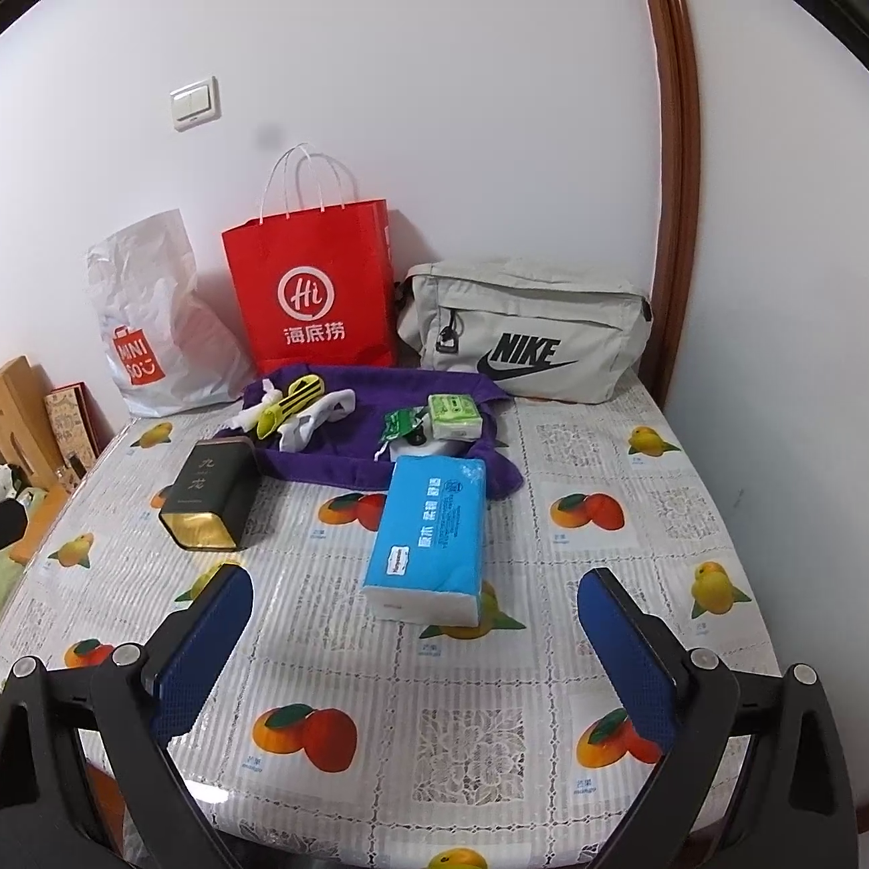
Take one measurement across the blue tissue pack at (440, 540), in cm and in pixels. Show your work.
Physical span ≈ 8.6 cm
Opposite edges: (376, 536), (481, 543)
Span in the image = √((481 - 376)² + (543 - 536)²) = 105 px
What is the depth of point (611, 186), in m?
0.529
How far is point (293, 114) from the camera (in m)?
0.465
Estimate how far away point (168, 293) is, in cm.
47.4
